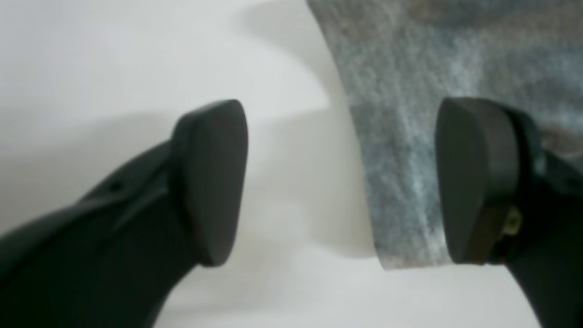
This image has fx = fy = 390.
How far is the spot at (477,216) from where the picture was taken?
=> 7.5 centimetres
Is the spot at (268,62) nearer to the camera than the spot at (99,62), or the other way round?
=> The spot at (268,62)
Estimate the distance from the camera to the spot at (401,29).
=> 12.5 centimetres
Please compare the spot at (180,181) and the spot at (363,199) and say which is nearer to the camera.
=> The spot at (180,181)
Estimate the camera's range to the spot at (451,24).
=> 11.8 centimetres
